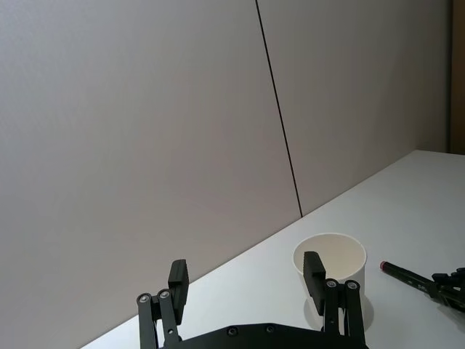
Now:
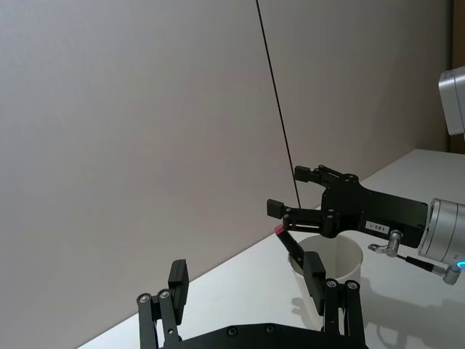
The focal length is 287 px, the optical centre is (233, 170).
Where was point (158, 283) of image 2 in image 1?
[159, 284]
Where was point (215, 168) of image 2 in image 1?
[216, 168]
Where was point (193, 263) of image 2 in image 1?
[193, 264]
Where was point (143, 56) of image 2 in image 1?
[144, 57]
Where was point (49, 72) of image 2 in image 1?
[51, 73]
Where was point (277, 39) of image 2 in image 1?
[277, 40]
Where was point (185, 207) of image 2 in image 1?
[186, 208]
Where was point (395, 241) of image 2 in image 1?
moved
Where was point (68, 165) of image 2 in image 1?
[70, 166]
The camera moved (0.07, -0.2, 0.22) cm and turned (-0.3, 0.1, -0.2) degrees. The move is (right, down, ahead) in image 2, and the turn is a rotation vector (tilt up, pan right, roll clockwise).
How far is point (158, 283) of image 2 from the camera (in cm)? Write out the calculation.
Match in image 1: (159, 284)
Lens distortion: small
With the camera's turn undone = (159, 284) rotated by (0.3, -0.1, 0.2) degrees = (158, 282)
Parallax in y = 282 − 283 = -1 px, too small to triangulate
Depth ≈ 51.4 cm
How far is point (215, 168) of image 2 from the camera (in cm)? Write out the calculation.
Match in image 1: (216, 168)
Lens distortion: small
With the camera's turn undone = (216, 168) rotated by (0.3, -0.1, 0.2) degrees = (216, 166)
Parallax in y = 166 − 168 = -2 px, too small to triangulate
Depth ≈ 52.5 cm
